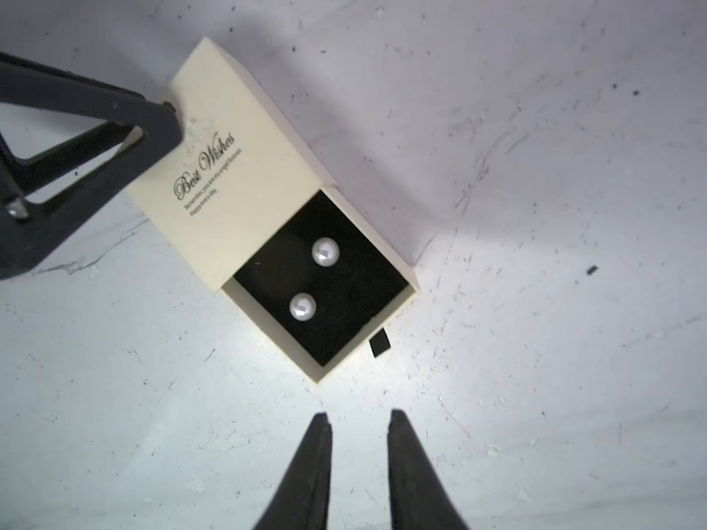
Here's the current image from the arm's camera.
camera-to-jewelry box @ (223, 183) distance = 14.2 centimeters.
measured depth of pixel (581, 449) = 18.4 centimeters.
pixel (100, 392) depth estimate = 22.6 centimeters.
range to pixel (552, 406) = 18.1 centimeters.
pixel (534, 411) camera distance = 18.3 centimeters.
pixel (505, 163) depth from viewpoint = 15.6 centimeters.
